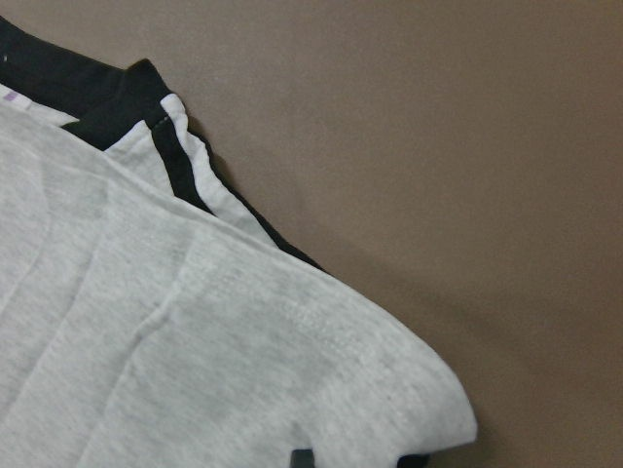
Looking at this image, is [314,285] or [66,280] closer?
[314,285]

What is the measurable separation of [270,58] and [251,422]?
150 millimetres

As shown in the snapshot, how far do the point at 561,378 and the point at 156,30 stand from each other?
0.223 metres

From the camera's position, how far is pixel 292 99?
0.631 ft

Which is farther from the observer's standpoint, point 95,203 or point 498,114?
point 95,203

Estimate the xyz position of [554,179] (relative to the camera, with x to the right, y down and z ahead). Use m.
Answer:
(0.089, -0.019, 0.166)

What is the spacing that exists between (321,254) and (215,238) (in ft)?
0.142

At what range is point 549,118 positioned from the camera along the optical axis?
0.558 feet

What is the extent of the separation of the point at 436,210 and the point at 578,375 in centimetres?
7.5

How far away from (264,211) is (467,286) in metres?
0.085

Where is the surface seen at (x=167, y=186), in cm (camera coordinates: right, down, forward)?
(-6.3, -2.0, 19.6)

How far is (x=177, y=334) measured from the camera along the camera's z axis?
0.182 meters

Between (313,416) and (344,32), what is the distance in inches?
6.10

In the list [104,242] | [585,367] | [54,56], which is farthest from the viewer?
[54,56]

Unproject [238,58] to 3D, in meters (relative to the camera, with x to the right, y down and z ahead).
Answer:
(-0.033, -0.077, 0.201)

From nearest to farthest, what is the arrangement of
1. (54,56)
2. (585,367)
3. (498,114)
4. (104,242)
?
1. (585,367)
2. (498,114)
3. (104,242)
4. (54,56)

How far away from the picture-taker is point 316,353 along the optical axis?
16.5 centimetres

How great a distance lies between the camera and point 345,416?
154 millimetres

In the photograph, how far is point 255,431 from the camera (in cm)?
16.8

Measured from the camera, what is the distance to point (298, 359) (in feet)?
0.550

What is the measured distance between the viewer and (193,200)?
19.2 cm

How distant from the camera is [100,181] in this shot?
200 mm

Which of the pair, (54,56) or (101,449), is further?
(54,56)
